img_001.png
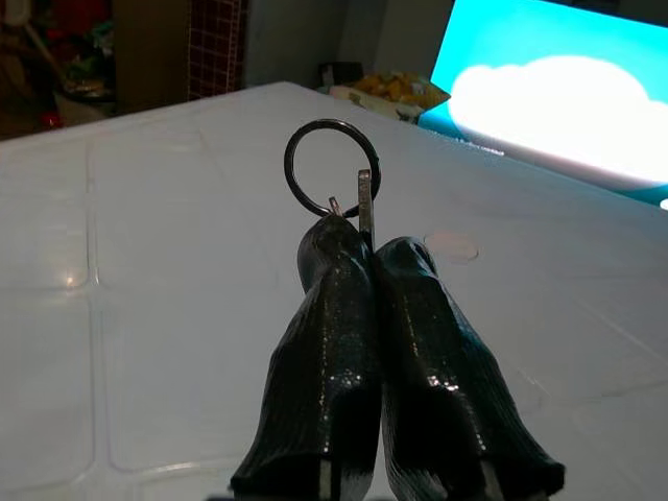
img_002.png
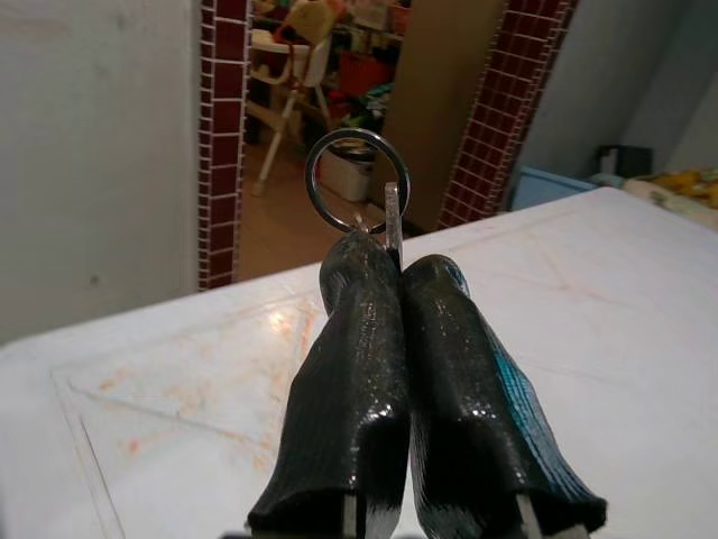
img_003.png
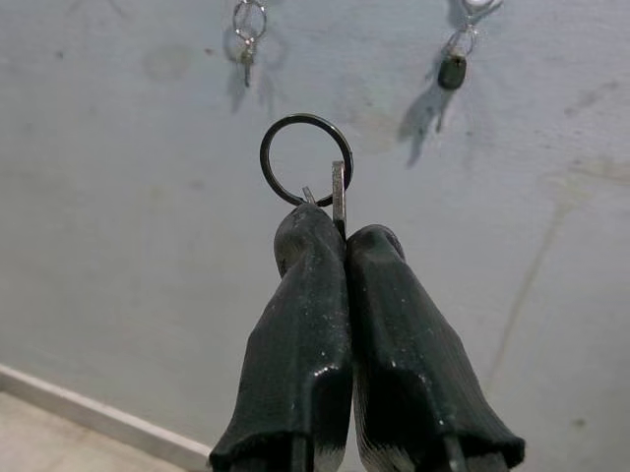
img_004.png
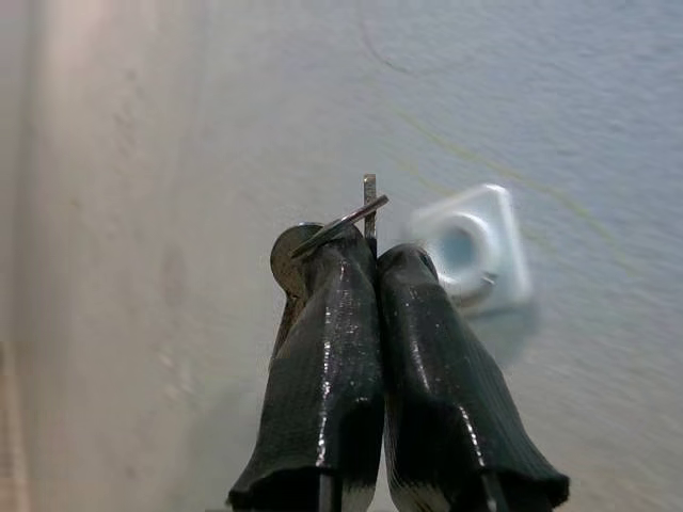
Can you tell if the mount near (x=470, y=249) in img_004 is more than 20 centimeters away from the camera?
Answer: No.
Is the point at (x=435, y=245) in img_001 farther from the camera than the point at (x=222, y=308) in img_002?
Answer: Yes.
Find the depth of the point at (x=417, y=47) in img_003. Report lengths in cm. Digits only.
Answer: 43.2
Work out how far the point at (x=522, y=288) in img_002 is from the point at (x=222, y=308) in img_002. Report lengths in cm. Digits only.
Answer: 24.0
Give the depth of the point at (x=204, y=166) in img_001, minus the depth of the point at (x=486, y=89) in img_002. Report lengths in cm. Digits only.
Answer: -82.3
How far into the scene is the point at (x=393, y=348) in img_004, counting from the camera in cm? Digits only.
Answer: 6.6
